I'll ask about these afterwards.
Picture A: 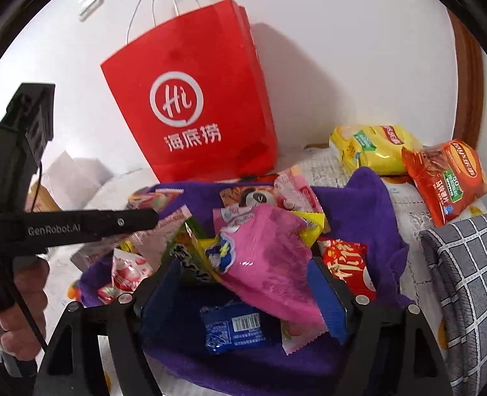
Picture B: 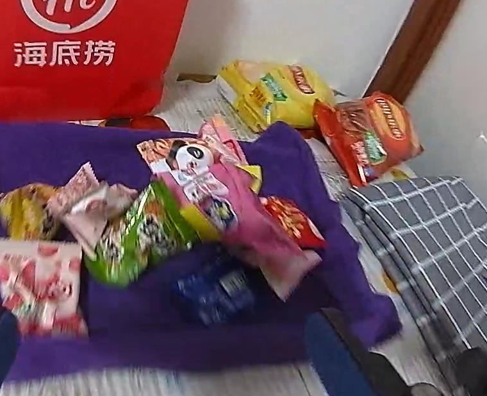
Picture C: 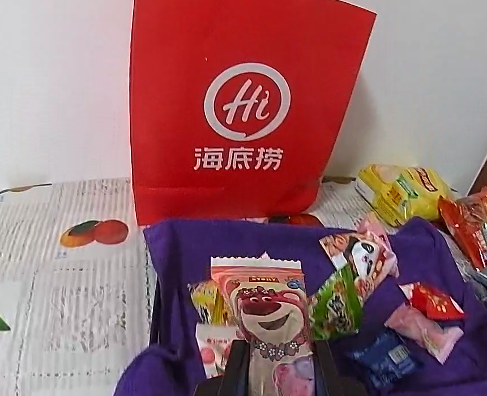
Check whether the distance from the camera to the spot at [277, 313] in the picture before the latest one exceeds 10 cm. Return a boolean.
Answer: True
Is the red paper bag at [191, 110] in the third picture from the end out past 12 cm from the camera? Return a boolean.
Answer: True
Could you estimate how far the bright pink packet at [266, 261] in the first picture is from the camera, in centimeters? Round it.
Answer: 12 cm.
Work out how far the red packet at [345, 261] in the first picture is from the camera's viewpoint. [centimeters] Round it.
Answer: 14 cm.
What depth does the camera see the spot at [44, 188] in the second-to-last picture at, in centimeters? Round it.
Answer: 26 cm.
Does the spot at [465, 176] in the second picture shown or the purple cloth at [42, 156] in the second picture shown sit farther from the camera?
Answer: The spot at [465, 176] in the second picture shown.
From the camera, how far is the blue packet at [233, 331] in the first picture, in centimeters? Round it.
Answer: 12 cm.
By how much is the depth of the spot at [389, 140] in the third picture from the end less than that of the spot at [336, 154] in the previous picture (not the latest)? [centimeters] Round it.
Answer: 25 cm.
